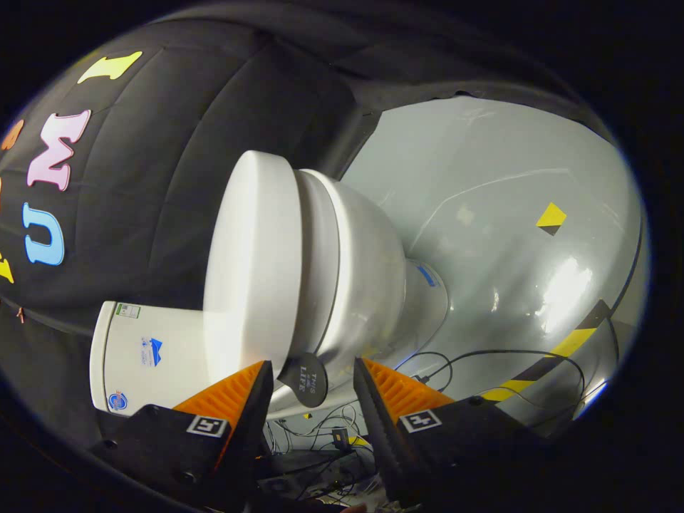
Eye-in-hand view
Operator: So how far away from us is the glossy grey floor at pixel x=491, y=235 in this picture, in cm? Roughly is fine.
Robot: ~42 centimetres.
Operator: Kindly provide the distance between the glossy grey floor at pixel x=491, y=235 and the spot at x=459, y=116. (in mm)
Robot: ~412 millimetres.
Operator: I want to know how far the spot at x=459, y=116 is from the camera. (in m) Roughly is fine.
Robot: ~0.48 metres.
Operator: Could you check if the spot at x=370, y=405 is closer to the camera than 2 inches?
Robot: No.
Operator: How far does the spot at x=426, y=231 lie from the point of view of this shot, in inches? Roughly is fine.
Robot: ~22 inches.
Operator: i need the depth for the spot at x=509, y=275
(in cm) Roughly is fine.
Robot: ~38 centimetres.
